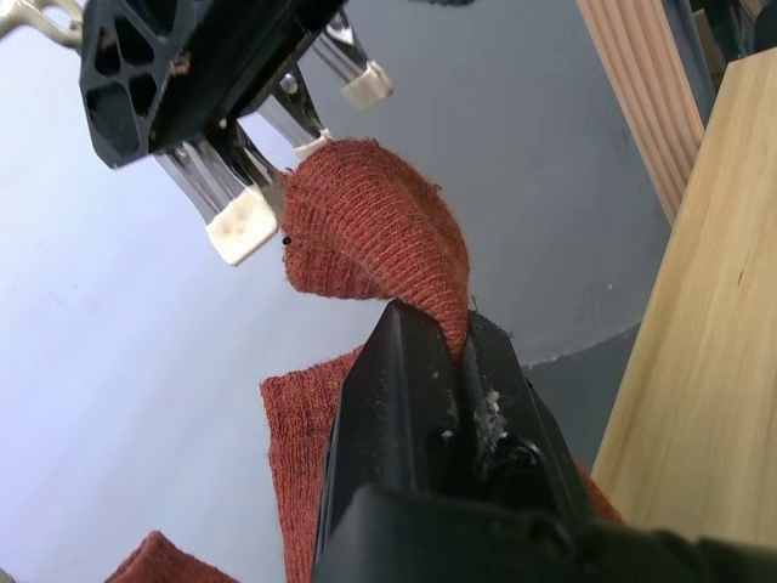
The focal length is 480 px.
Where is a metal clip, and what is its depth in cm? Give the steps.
Location: (220, 169)
Endpoints: (198, 208), (268, 162)
Span in the image = √((268 - 198)² + (208 - 162)²) = 84 px
Physical span ≈ 2.4 cm
Depth = focal length × physical span / span in the image = 480 × 2.4 / 84 = 13.7 cm
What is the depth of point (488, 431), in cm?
6.4
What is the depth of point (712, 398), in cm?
23.0
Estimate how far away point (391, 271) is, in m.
0.08
